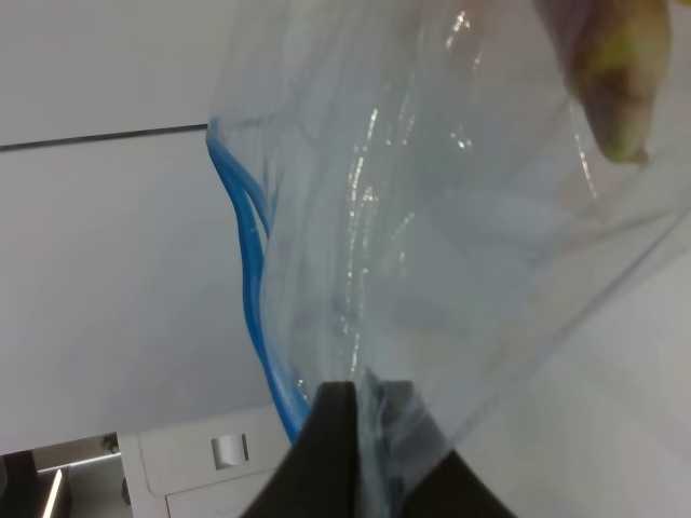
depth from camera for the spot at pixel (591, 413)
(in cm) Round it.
About 27 centimetres.
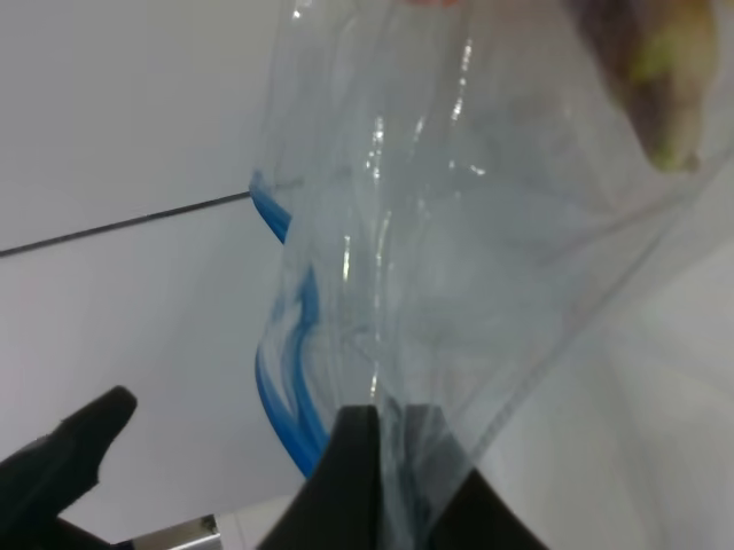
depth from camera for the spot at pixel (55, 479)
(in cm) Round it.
About 10 centimetres.
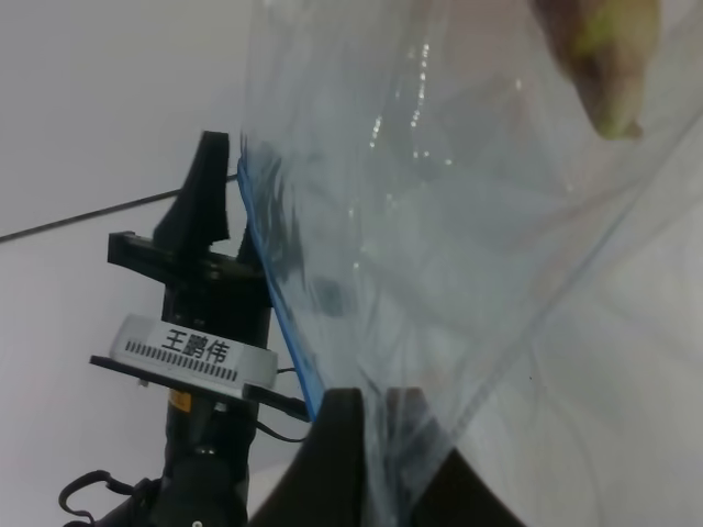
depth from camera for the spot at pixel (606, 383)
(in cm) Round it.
About 28 centimetres.
